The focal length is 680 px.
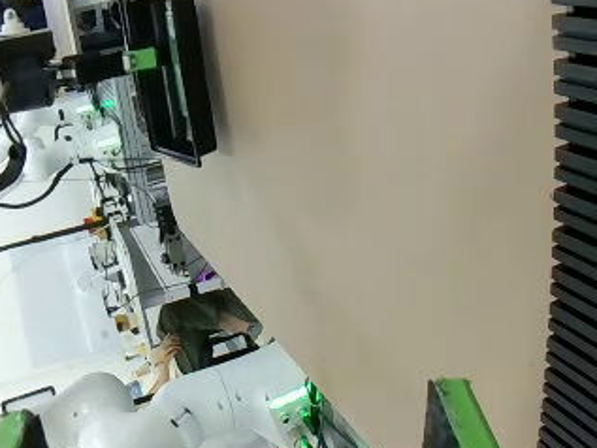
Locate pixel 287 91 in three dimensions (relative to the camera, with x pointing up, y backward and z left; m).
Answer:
(0.103, -0.522, 0.008)

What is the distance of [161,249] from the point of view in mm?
3318

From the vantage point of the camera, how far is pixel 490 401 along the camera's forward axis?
35.9 centimetres

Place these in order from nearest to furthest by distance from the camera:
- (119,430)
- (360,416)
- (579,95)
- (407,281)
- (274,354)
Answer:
(579,95)
(407,281)
(360,416)
(119,430)
(274,354)

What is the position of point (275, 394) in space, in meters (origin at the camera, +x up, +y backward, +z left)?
(-0.266, -1.043, 0.034)

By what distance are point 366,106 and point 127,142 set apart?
225.1cm

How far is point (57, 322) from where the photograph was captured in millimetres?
2615

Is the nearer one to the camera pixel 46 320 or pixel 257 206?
pixel 257 206

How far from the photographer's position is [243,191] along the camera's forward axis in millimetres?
704

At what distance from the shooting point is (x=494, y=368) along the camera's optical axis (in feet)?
1.144

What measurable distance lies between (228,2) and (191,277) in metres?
2.630

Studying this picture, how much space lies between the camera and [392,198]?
1.341ft

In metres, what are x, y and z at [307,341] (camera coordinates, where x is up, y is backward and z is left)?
(-0.110, -0.633, -0.009)

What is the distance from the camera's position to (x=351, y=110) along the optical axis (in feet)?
1.404

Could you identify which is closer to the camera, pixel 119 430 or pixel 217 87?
pixel 217 87

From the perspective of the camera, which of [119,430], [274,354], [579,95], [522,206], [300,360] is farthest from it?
[274,354]

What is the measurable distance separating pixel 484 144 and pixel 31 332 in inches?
102.64

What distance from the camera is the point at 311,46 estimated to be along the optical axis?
0.458m

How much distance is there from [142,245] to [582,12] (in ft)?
10.234

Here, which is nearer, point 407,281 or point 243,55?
point 407,281

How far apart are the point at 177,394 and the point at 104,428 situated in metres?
0.124

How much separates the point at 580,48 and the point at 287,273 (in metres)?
0.453

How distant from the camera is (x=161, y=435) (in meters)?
0.959
